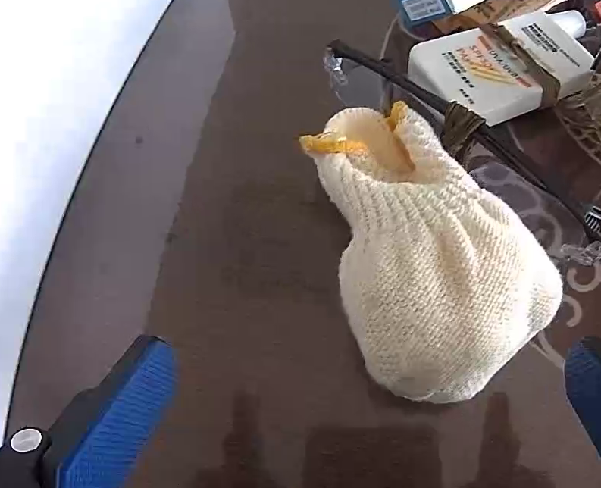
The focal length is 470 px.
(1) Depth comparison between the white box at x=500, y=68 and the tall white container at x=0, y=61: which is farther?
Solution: The white box
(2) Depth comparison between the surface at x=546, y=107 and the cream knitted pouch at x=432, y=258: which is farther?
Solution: The surface at x=546, y=107
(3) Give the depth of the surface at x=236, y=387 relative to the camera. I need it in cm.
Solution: About 15.2 centimeters
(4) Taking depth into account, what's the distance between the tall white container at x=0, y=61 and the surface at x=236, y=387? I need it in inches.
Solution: About 5.8 inches
